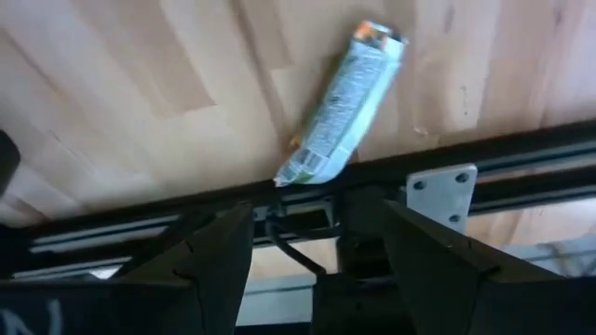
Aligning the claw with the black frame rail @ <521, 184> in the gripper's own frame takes 173 mm to the right and 45 mm down.
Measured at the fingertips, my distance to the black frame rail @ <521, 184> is 220 mm.
